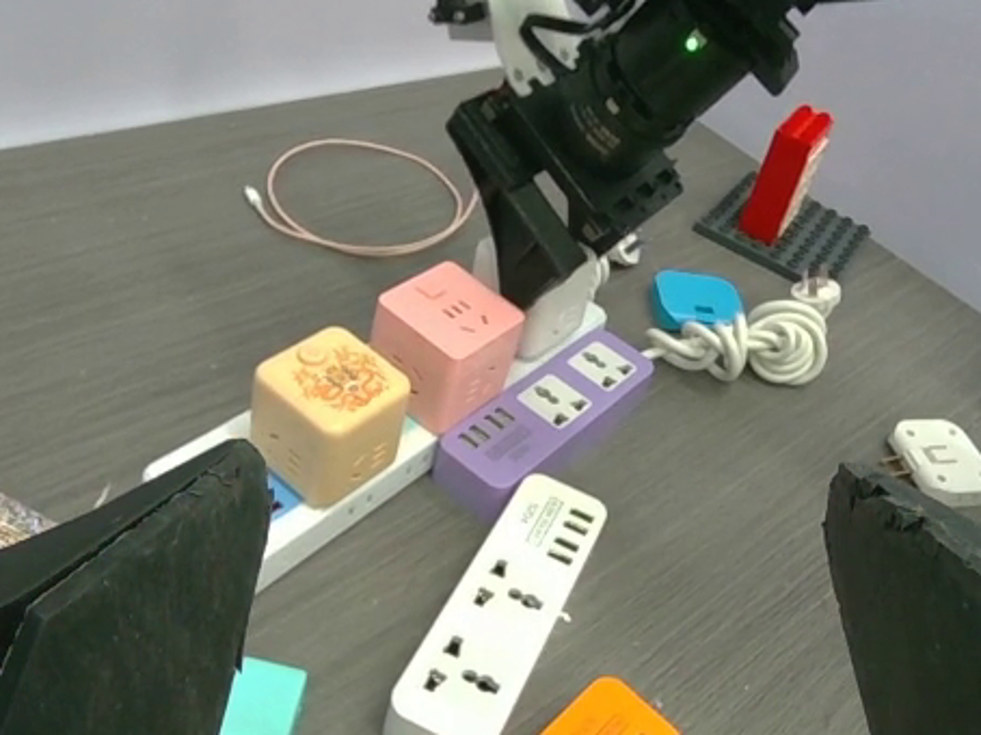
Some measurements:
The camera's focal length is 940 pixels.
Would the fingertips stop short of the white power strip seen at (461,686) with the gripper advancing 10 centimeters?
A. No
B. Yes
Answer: A.
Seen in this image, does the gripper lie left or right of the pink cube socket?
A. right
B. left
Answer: A.
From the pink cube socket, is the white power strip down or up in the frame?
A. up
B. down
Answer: B.
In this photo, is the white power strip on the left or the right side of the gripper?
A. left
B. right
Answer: A.
